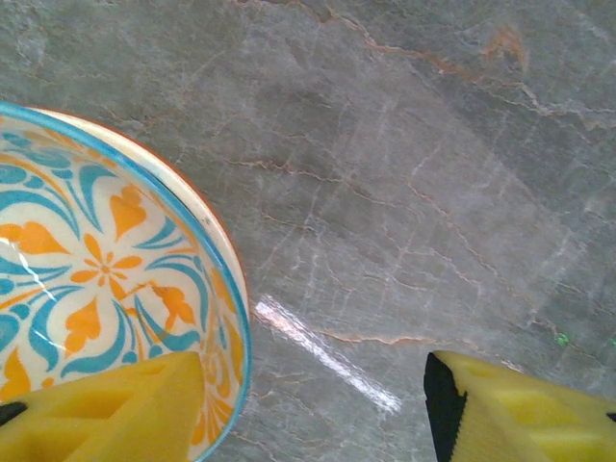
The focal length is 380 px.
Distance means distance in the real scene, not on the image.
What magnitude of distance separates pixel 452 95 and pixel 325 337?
12.0 cm

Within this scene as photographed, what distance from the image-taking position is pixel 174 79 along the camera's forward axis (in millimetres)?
145

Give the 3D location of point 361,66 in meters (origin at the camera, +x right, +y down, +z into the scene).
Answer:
(0.022, -0.064, 0.145)

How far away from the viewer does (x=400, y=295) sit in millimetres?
176

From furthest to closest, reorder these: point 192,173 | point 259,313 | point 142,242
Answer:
1. point 259,313
2. point 192,173
3. point 142,242

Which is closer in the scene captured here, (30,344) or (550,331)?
(30,344)

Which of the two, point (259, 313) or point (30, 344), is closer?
point (30, 344)

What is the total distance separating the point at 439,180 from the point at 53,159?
0.467 feet

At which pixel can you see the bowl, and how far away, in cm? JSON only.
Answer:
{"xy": [87, 260], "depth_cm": 14.0}

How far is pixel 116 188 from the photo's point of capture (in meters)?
0.125

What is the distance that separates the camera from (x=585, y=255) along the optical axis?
6.79 inches

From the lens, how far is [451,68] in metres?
0.146

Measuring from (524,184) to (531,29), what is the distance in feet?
0.197

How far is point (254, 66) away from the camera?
0.473ft

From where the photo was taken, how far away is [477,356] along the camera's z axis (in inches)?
7.36

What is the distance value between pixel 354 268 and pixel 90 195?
109 millimetres

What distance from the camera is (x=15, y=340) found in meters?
0.141

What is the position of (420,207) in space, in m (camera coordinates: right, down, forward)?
(0.050, -0.011, 0.163)
